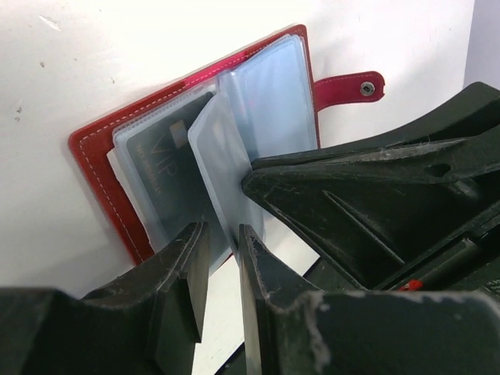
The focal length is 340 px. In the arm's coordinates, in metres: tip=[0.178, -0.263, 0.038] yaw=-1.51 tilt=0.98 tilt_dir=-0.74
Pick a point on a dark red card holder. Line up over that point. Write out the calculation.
Dark red card holder: at (335, 90)
Spot straight below the gripper: (222, 228)
Error right in the image ~ 0.123 m
Error up in the image ~ 0.060 m
Image right, in the arm's axes = (cos(yaw), sin(yaw)) = (cos(-1.51), sin(-1.51)) = (0.061, -0.998)
Image up, in the arm's axes = (-sin(yaw), cos(yaw)) = (0.998, 0.061)
Move = error right * image right + error up * image up = 0.123 * (0.061, -0.998) + 0.060 * (0.998, 0.061) = (0.067, -0.119) m
Target = tip + move = (0.178, -0.263) + (0.067, -0.119) = (0.245, -0.382) m
Distance to move = sqrt(0.067**2 + (-0.119)**2) = 0.137 m
Lined up before the move (within 0.02 m)? 0.137 >= 0.02, so no
